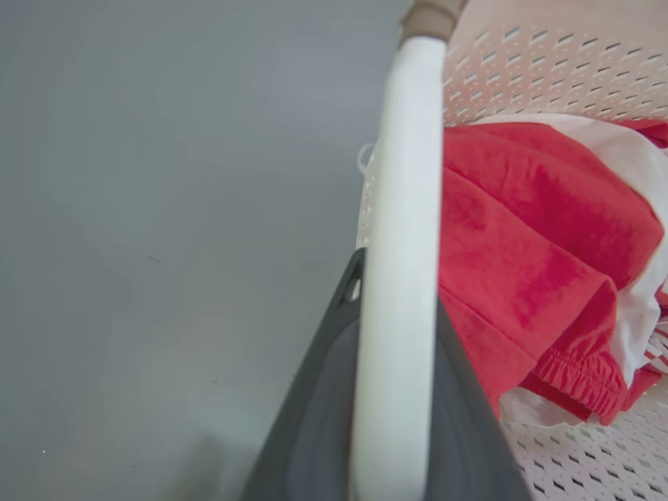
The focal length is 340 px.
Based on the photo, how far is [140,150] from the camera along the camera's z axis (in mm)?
275

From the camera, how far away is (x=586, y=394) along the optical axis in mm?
149

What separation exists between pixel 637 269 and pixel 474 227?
0.094m

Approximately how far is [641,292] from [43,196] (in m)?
0.401

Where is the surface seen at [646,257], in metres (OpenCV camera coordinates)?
(0.149, 0.004, 0.144)

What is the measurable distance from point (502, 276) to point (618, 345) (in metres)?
0.102

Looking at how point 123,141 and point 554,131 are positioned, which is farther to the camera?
point 123,141

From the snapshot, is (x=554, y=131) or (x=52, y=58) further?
(x=52, y=58)

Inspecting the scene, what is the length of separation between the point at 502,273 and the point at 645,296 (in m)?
0.100

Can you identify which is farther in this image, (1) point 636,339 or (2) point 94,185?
(2) point 94,185

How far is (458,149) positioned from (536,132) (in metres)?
0.045

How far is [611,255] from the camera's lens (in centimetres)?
14.5

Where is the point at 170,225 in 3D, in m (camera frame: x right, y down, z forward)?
(-0.124, -0.019, 0.274)

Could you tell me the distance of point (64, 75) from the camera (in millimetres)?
280

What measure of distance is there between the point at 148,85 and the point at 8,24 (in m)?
0.138

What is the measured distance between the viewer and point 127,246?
274 millimetres

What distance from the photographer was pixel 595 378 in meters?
0.149

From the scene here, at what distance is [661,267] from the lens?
0.150 metres

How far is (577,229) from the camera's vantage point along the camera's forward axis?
0.473ft

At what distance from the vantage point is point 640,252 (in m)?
0.142

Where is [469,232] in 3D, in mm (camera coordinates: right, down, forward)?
(54, -7, 132)
